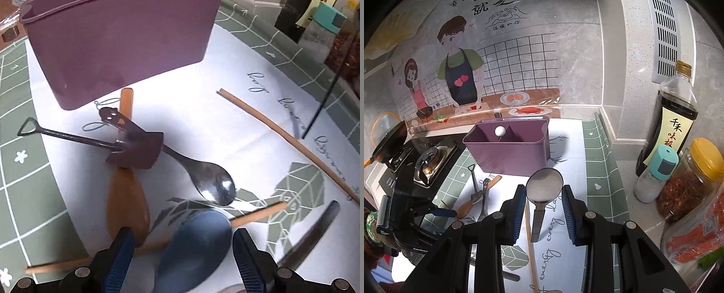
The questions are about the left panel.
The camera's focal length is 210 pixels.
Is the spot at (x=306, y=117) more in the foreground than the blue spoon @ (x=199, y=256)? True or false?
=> False
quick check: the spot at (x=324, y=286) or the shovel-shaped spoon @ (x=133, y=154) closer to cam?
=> spot at (x=324, y=286)
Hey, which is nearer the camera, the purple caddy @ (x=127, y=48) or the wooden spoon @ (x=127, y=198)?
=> wooden spoon
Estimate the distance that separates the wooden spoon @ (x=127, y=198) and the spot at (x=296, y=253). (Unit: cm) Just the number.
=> 13.9
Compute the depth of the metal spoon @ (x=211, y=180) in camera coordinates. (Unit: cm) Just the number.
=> 15.7
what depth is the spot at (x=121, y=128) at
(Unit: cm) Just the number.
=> 17.7
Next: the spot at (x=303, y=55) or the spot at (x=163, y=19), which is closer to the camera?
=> spot at (x=163, y=19)
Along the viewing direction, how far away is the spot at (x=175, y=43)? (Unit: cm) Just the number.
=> 19.8
